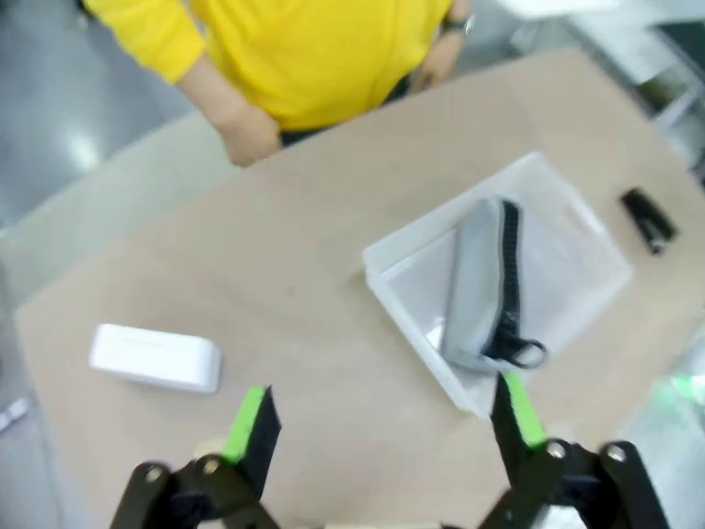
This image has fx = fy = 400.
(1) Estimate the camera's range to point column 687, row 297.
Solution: approx. 51.3cm
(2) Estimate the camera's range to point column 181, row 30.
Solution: approx. 38.6cm
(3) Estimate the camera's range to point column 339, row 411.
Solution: approx. 42.6cm
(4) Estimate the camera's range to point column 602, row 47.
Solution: approx. 129.9cm
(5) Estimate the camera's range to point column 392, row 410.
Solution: approx. 43.1cm
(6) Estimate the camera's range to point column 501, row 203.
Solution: approx. 44.1cm
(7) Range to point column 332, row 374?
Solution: approx. 44.1cm
